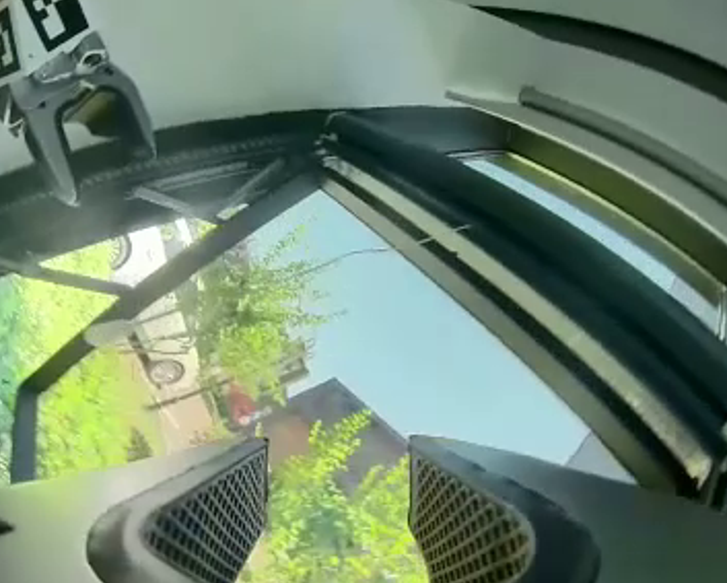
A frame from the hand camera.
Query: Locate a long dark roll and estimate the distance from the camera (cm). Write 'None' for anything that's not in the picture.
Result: (544, 279), 28 centimeters
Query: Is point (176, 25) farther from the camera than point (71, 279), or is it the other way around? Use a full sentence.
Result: Of the two, point (176, 25) and point (71, 279), the farther is point (71, 279).
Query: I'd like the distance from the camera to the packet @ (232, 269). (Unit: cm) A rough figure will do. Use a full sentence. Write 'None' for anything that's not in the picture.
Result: None
